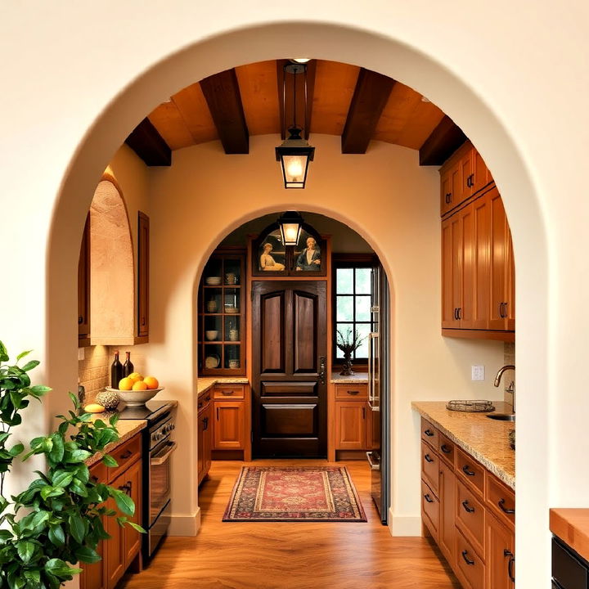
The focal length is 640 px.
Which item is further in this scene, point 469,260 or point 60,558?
point 469,260

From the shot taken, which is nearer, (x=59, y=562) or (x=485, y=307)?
(x=59, y=562)

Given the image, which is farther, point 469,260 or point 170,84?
point 469,260

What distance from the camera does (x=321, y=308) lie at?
691 cm

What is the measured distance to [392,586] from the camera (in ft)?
11.9

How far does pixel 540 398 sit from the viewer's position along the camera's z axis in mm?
1777

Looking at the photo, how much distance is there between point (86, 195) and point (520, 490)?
1593 mm

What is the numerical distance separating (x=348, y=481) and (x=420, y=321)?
2183 mm

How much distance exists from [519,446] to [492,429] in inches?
62.2

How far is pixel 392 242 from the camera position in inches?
177

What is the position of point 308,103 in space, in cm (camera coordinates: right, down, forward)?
(9, -114, 381)

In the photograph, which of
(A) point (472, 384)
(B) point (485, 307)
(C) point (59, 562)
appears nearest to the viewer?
(C) point (59, 562)

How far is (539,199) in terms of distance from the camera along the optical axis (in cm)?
176

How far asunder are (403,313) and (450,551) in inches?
63.4

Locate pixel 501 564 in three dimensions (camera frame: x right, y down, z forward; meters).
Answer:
(0.86, 1.13, 2.65)

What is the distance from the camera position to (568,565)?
165 centimetres

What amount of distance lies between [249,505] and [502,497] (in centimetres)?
300

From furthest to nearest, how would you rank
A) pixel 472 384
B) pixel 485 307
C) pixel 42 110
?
pixel 472 384, pixel 485 307, pixel 42 110

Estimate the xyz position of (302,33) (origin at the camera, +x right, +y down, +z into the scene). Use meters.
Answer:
(0.02, -0.75, 1.83)

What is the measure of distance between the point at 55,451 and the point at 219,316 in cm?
560

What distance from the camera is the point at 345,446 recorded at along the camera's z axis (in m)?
6.80

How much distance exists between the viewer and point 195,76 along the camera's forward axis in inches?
77.0

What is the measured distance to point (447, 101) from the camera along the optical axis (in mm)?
1941
